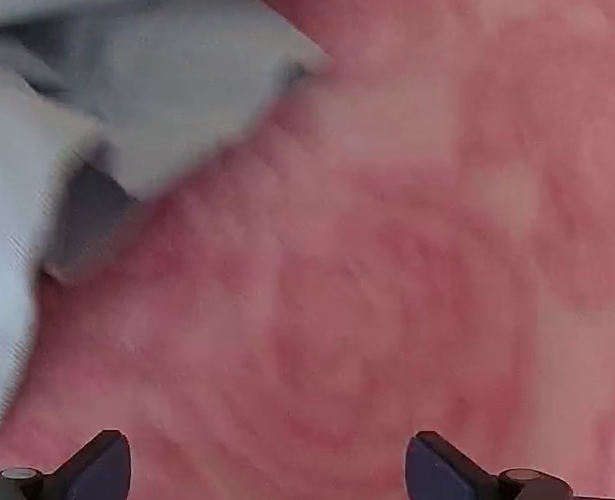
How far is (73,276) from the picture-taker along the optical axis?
21.4 centimetres

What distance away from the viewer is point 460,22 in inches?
10.16

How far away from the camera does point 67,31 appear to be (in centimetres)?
23.4

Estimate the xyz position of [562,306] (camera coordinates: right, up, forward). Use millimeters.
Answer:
(92, -19, 218)

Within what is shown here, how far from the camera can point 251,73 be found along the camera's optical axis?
9.16 inches

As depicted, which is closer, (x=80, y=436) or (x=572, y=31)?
(x=80, y=436)

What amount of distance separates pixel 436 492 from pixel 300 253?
0.12 meters

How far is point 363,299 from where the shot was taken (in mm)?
218

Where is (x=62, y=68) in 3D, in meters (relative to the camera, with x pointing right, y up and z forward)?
(-0.095, 0.073, 0.233)

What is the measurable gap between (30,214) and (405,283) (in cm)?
12.7

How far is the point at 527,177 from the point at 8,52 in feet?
0.67

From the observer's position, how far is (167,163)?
0.22 m

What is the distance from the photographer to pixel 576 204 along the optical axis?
9.11 inches

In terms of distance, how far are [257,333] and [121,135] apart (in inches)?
3.39

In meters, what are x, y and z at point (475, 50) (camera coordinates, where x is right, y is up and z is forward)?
(0.071, 0.083, 0.254)

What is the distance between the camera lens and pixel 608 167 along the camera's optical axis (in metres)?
0.24

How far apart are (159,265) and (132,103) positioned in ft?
0.20

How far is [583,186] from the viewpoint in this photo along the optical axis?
0.23 metres

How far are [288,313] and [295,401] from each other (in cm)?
3.0

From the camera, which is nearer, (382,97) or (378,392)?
(378,392)
